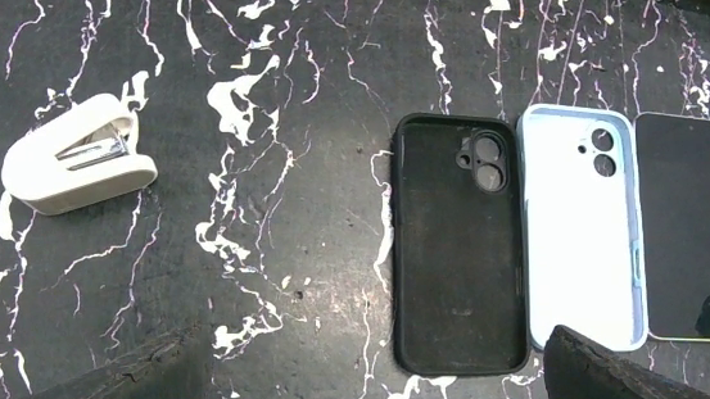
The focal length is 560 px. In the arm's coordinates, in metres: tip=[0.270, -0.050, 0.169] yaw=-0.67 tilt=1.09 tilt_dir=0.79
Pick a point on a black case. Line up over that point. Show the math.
Black case: at (456, 245)
Where the gripper would land: (320, 358)
Error right in the picture ≈ 0.077 m
Error up in the picture ≈ 0.066 m
Picture right, in the arm's axes = (cos(yaw), sin(yaw)) = (cos(-0.67), sin(-0.67)) = (0.784, -0.621)
Picture up, in the arm's axes = (-sin(yaw), cos(yaw)) = (0.621, 0.784)
Move = error right × picture right + error up × picture up = 0.077 × (0.784, -0.621) + 0.066 × (0.621, 0.784) = (0.101, 0.004) m
New position = tip + move = (0.270, -0.050) + (0.101, 0.004) = (0.371, -0.046) m
Length of the move = √(0.101² + 0.004²) = 0.101 m
Already lined up (within 0.02 m)? 0.101 ≥ 0.02, so no
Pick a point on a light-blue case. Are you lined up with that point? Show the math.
Light-blue case: at (582, 245)
Where the gripper would land: (320, 358)
Error right in the picture ≈ 0.155 m
Error up in the picture ≈ 0.070 m
Picture right, in the arm's axes = (cos(yaw), sin(yaw)) = (cos(-0.67), sin(-0.67)) = (0.784, -0.621)
Picture up, in the arm's axes = (-sin(yaw), cos(yaw)) = (0.621, 0.784)
Move = error right × picture right + error up × picture up = 0.155 × (0.784, -0.621) + 0.070 × (0.621, 0.784) = (0.165, -0.041) m
New position = tip + move = (0.270, -0.050) + (0.165, -0.041) = (0.435, -0.091) m
Length of the move = √(0.165² + (-0.041)²) = 0.170 m
Lined up (within 0.02 m)? 0.170 ≥ 0.02, so no
